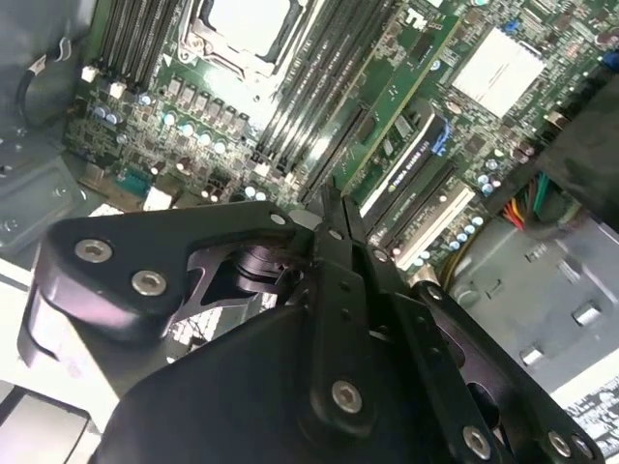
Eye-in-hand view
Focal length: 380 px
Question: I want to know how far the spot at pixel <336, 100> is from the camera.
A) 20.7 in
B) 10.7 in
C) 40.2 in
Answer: B)

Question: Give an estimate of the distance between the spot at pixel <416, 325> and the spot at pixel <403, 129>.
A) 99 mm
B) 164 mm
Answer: B)

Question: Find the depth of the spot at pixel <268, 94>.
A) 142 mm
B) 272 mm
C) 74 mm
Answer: B)

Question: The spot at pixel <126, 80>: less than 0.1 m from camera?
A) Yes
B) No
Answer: B)

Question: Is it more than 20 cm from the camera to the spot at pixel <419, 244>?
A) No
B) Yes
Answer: B)

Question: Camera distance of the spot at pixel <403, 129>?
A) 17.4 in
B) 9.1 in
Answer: B)

